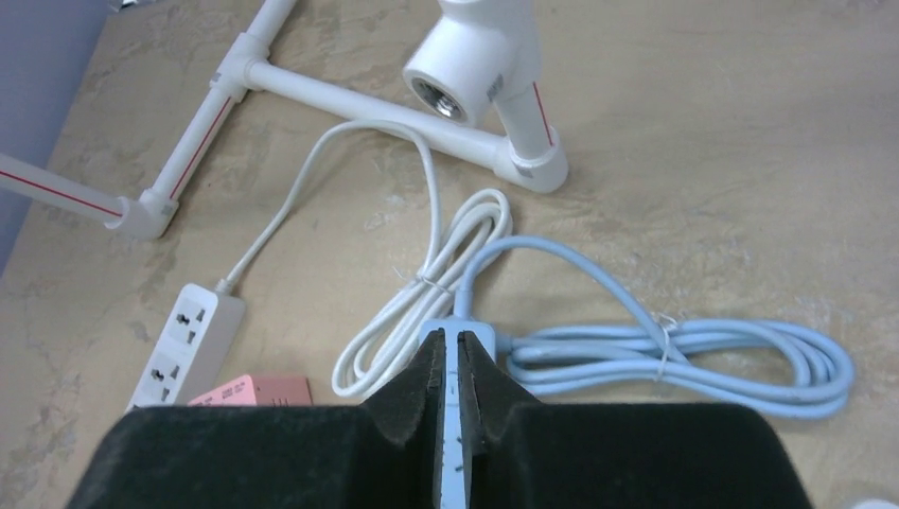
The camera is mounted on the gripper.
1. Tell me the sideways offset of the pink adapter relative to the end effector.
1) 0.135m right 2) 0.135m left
2)
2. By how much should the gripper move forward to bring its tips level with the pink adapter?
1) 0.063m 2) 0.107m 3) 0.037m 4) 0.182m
1)
